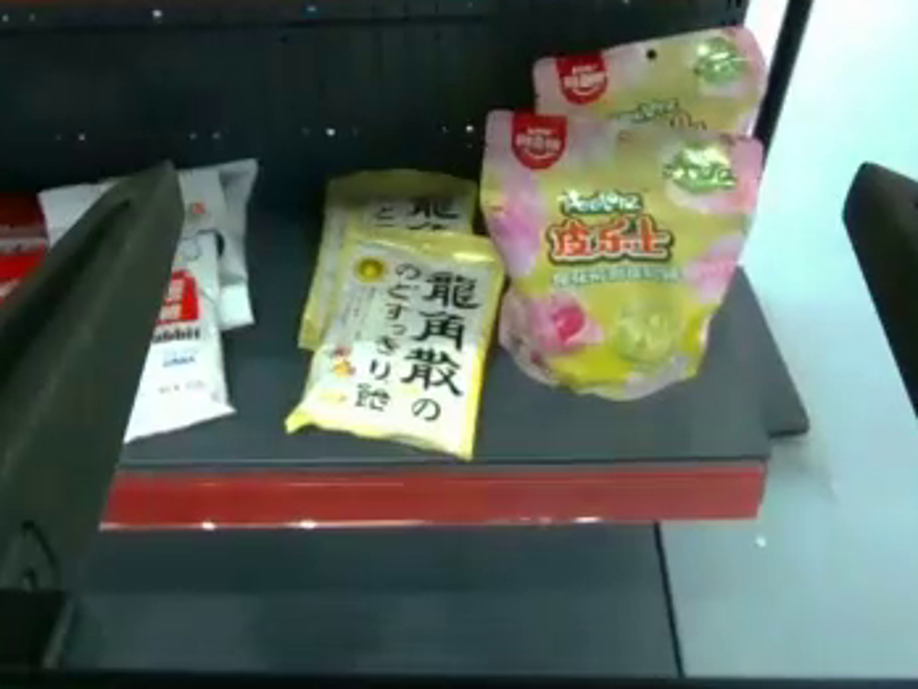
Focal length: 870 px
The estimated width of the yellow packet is 12.0 centimeters.
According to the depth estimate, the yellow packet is 63.9 centimeters from the camera.
